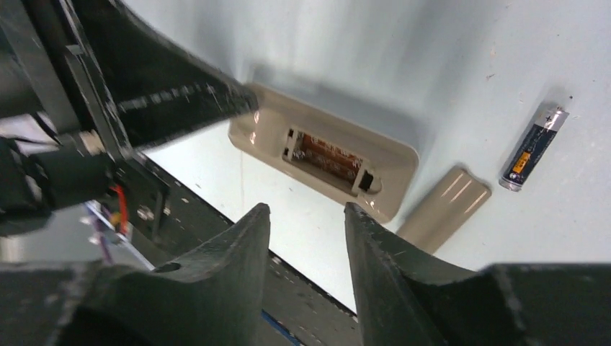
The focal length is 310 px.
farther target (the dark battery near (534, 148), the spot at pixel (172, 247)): The spot at pixel (172, 247).
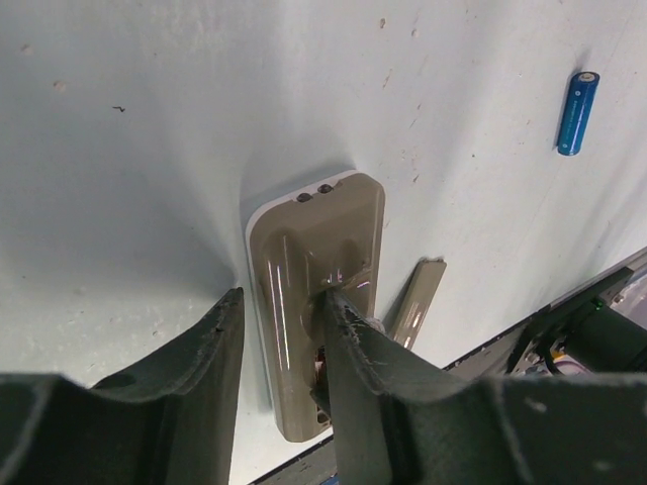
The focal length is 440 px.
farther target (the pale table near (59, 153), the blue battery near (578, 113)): The blue battery.
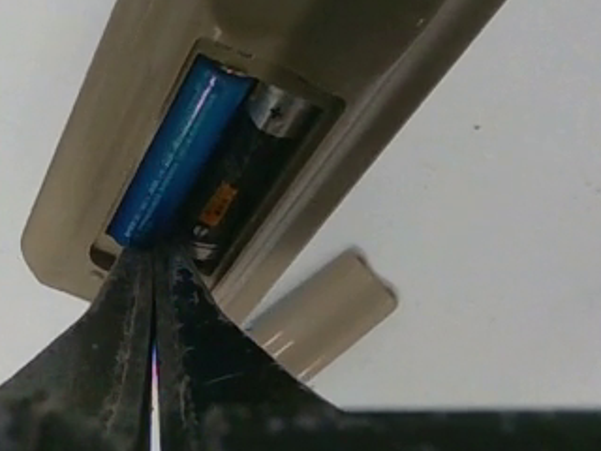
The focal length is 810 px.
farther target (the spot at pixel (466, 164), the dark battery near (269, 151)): The spot at pixel (466, 164).
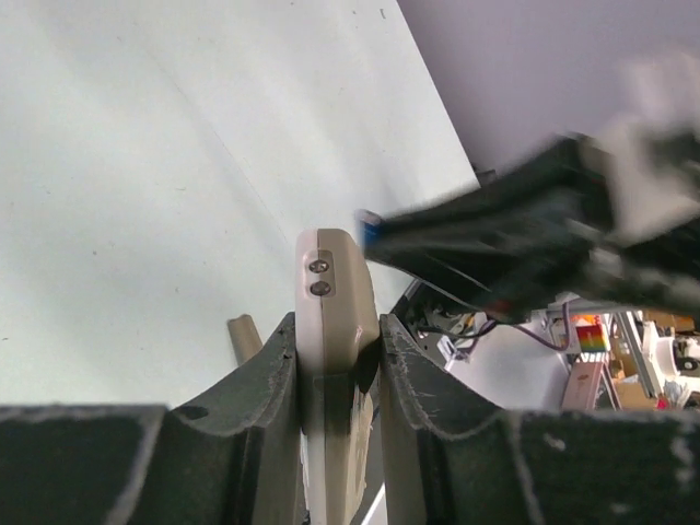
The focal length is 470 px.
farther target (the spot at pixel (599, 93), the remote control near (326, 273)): The spot at pixel (599, 93).
